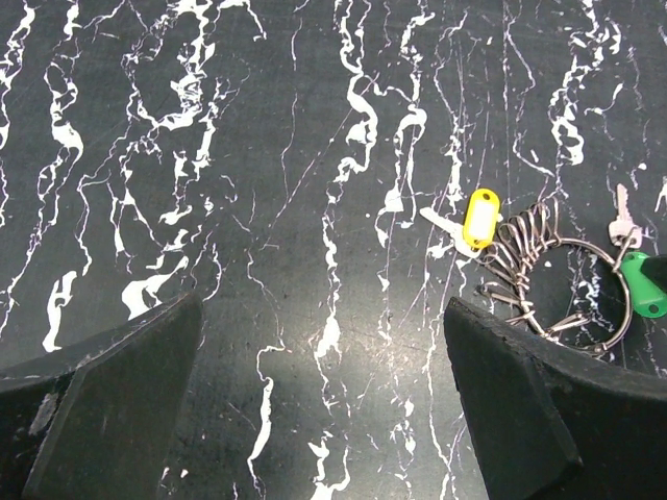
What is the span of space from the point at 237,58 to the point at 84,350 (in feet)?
0.972

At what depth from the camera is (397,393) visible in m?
0.263

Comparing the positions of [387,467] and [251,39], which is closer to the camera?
[387,467]

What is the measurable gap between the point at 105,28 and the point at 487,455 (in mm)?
390

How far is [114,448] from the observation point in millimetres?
89

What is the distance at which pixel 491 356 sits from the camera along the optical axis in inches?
4.18

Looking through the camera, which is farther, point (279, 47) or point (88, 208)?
point (279, 47)

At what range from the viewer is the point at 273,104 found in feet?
1.041

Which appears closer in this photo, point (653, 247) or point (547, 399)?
point (547, 399)

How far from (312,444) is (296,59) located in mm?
287

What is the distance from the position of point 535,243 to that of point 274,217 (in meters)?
0.191

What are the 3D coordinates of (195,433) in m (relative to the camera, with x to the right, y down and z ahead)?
(-0.080, 0.111, 0.248)

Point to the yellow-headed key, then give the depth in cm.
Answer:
(479, 218), 29.8 cm

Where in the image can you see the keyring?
(584, 247)

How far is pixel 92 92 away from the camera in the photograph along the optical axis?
30.9 cm

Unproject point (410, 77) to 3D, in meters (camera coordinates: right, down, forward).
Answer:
(0.069, -0.144, 0.334)

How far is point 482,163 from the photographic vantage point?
0.316 meters

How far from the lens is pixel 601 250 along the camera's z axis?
29.9 centimetres

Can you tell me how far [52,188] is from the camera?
285 millimetres
